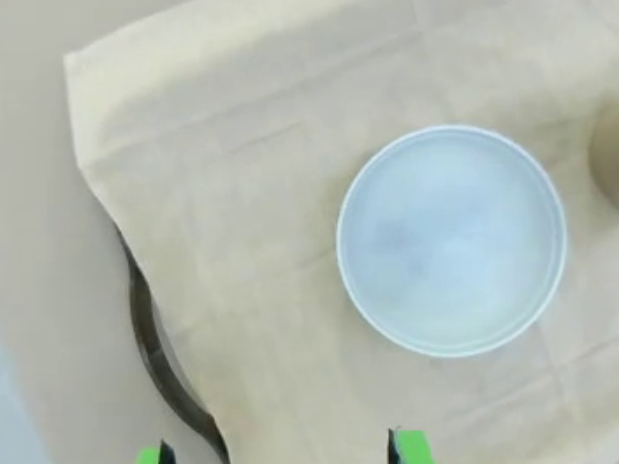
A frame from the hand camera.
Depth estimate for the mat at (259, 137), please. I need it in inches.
14.1 inches

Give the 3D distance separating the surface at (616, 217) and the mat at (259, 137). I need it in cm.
21.5 centimeters

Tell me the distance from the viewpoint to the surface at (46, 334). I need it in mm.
385 millimeters

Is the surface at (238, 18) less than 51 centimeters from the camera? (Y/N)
Y

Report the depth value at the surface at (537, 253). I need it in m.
0.320 meters

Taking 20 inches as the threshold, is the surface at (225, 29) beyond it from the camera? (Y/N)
N

